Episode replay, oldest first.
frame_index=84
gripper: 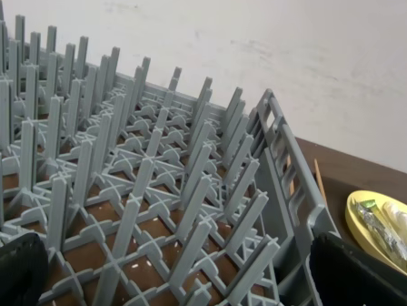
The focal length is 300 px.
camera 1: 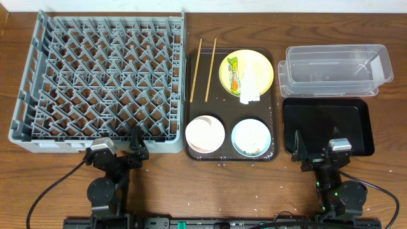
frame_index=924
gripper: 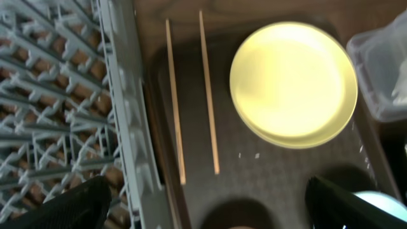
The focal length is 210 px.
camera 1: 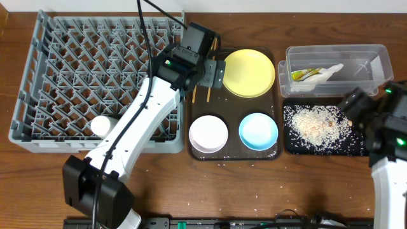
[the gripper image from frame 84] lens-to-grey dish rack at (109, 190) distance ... 312 mm.
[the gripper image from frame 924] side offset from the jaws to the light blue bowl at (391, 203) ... 226 mm right.
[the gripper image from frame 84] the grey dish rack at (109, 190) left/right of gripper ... Left.
